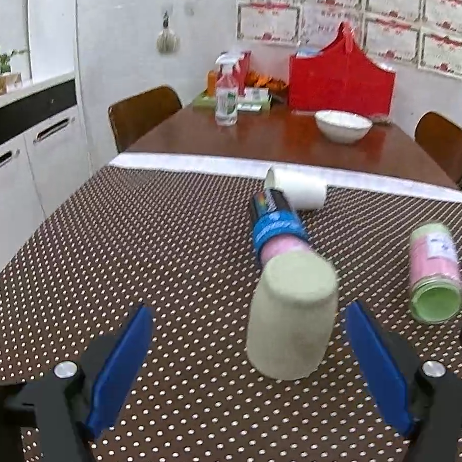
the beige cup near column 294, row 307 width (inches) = 3
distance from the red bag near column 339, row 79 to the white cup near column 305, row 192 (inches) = 32
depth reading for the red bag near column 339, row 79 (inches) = 42
